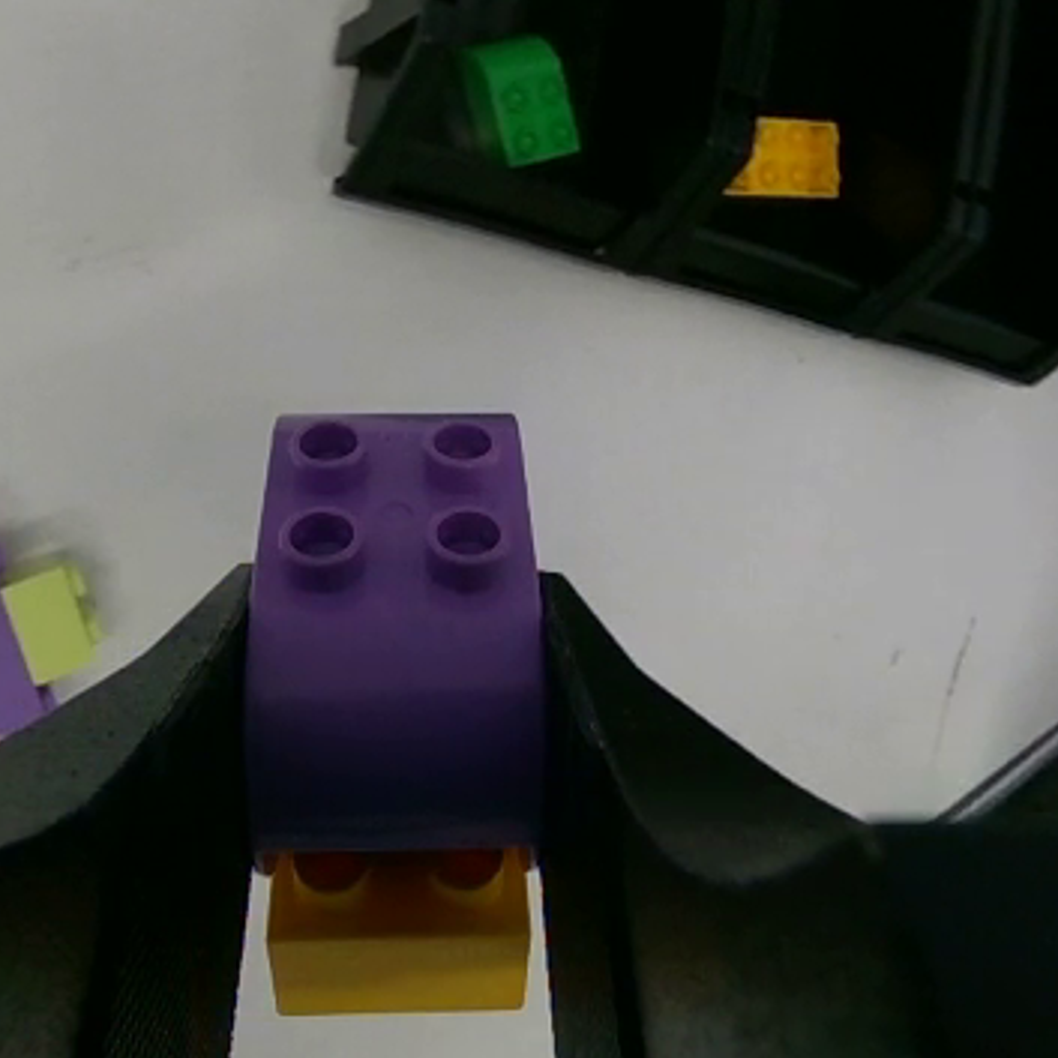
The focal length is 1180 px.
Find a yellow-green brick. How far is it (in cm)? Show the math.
Location: (46, 603)
Endpoints: (36, 573), (74, 671)
Size in the image = √((74 - 36)² + (671 - 573)²) = 105 px
Physical size ≈ 3.2 cm
Distance from the camera = focal length · physical size / size in the image = 1180 · 3.2 / 105 = 36.0 cm
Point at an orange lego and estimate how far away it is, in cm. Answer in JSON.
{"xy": [412, 933], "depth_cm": 13.5}
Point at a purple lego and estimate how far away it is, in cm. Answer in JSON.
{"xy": [391, 693], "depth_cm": 12.0}
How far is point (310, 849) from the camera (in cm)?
12.6
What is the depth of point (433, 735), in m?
0.12
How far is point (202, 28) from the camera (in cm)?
39.6
